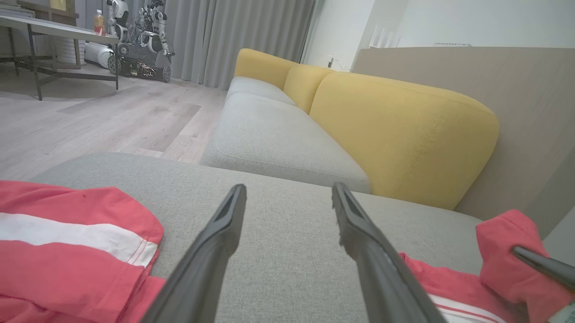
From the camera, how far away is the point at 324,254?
30.0cm

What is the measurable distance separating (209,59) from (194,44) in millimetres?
278

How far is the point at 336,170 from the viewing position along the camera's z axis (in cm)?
72.3

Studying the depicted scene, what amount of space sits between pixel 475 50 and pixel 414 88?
1.152 ft

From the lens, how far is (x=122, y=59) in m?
2.48

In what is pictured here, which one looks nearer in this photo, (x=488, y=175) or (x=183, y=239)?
(x=183, y=239)

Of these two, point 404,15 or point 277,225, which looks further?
point 404,15

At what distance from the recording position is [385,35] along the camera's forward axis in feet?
5.43

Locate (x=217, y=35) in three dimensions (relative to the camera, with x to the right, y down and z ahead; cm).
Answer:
(-102.3, -198.7, 315.6)

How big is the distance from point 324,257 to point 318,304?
0.07m

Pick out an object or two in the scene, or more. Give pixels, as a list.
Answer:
- garment (503, 250)

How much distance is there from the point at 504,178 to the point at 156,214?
972 millimetres

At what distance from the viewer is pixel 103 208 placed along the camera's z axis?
0.773 feet

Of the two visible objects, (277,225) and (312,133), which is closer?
(277,225)

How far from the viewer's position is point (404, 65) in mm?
1233

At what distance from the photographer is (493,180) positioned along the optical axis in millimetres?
721

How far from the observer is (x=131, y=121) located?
1.43 metres

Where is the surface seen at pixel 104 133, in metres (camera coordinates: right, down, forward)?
(-1.025, -0.209, 1.199)
